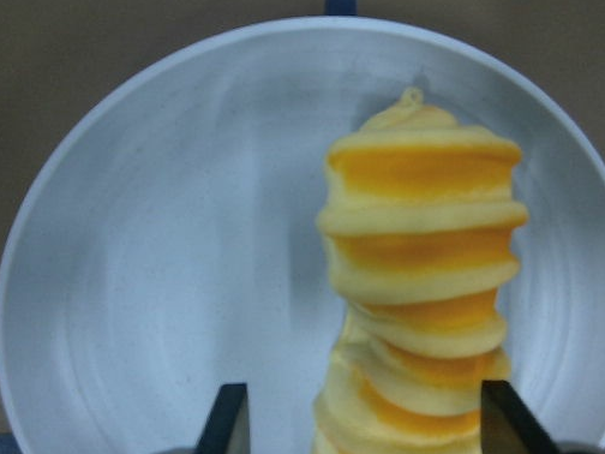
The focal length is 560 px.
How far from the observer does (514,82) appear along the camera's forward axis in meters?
0.17

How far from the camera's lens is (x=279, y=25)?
15.8 cm

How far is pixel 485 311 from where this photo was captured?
0.16 meters

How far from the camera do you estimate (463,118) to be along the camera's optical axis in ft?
0.58

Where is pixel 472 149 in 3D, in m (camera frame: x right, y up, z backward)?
(0.046, 0.021, -0.147)

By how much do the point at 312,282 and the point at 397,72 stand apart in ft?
0.25

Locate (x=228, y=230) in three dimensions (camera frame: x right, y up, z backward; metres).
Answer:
(-0.025, -0.001, -0.187)

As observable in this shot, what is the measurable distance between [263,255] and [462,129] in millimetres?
78

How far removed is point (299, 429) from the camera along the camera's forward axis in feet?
0.69

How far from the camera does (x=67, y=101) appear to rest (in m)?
0.17

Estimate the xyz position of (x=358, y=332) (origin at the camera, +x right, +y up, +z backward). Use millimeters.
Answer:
(16, -31, -165)

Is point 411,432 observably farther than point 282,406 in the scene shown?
No

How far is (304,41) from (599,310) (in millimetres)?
130

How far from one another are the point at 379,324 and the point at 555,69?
0.334 feet

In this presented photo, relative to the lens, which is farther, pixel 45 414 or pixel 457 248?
pixel 45 414

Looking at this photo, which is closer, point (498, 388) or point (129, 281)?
point (498, 388)

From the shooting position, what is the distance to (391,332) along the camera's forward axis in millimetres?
155

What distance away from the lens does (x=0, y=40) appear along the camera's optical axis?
168mm

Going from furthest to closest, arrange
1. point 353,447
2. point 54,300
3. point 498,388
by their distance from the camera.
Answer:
point 54,300
point 353,447
point 498,388

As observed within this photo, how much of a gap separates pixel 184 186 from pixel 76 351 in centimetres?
6.6

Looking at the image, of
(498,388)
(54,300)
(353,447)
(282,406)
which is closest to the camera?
(498,388)

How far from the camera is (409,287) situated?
0.15 meters
